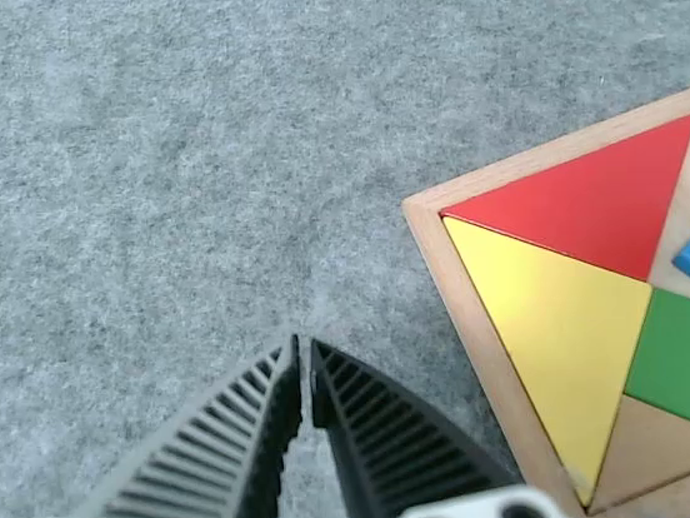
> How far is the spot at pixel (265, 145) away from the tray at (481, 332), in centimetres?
It's about 11.5 centimetres.
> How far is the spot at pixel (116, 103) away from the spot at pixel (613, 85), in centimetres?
It's about 20.7 centimetres.
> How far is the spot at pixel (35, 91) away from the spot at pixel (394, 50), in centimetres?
It's about 16.5 centimetres.
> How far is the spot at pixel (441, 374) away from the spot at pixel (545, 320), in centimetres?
It's about 3.7 centimetres.
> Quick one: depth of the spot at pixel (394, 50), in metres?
The spot at pixel (394, 50) sits about 0.240 metres away.
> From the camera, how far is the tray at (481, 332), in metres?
0.181 metres from the camera.
